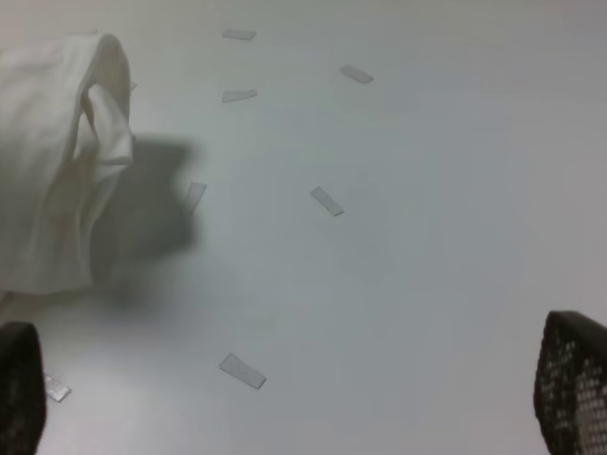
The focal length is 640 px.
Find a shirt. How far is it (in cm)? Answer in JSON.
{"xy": [21, 179], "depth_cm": 36.5}
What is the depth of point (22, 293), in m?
0.404
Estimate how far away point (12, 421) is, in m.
0.107
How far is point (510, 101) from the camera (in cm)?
52.3
